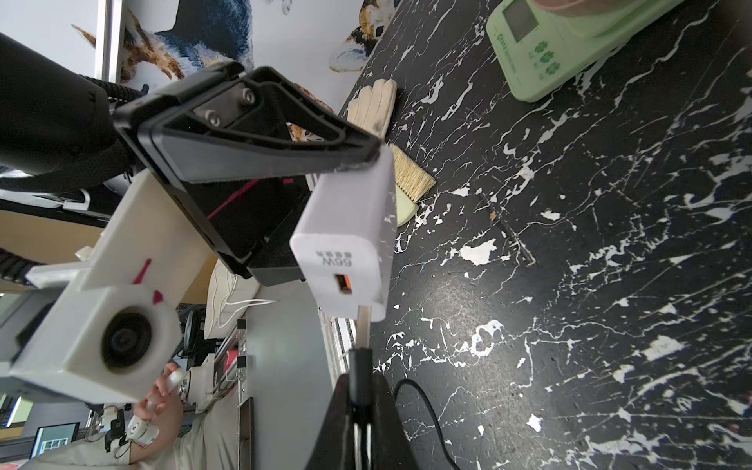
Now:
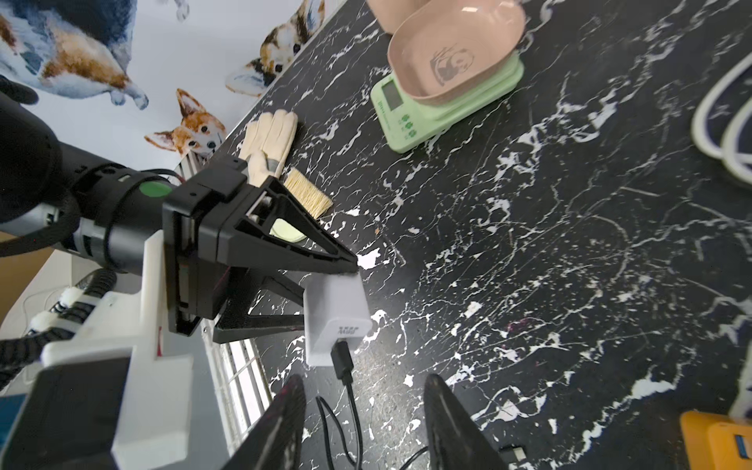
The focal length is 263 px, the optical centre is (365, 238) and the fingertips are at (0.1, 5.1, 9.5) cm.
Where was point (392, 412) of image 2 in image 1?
[508, 454]
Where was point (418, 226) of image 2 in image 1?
[557, 210]
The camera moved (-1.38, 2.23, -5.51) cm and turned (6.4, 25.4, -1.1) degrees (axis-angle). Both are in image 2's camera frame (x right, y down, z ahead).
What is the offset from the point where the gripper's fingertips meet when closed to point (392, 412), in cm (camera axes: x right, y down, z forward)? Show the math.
Match in image 1: (508, 454)
Lens distortion: small
With the camera's turn undone = (508, 454) rotated by (-6.4, -25.4, 1.1) degrees = (382, 477)
Shift in y = 477 − 412 = 65 px
Pixels from centre = 477 − 238 = 239 px
Depth = (focal length × move down − pixels from centre × move ahead) / shift = (263 × 2.23 − 239 × (-5.51)) / 65 = (586.49 − (-1316.89)) / 65 = 1903.38 / 65 = 29.3 cm
Right of the camera ≈ 3.0 cm
Down from the camera ≈ 18.1 cm
From the fingertips = (right, down, depth) − fingertips = (3.0, 18.1, 29.3) − (0.1, 5.1, 9.5) = (2.9, 13.0, 19.8) cm
If I closed now, would that point be between the fingertips? no
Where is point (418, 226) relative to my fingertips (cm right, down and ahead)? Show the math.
Match in image 1: (557, 210)
Lens distortion: small
With the camera's turn undone = (557, 210) rotated by (-6.4, -25.4, 1.1) degrees = (414, 244)
Shift in y = 244 − 226 = 18 px
Pixels from centre = 244 − 238 = 6 px
Depth = (focal length × move down − pixels from centre × move ahead) / shift = (263 × 2.23 − 6 × (-5.51)) / 18 = (586.49 − (-33.06)) / 18 = 619.55 / 18 = 34.4 cm
Right of the camera ≈ 6.9 cm
Down from the camera ≈ -1.4 cm
From the fingertips = (right, down, depth) − fingertips = (6.9, -1.4, 34.4) − (0.1, 5.1, 9.5) = (6.8, -6.5, 24.9) cm
If I closed now, would that point be between the fingertips? no
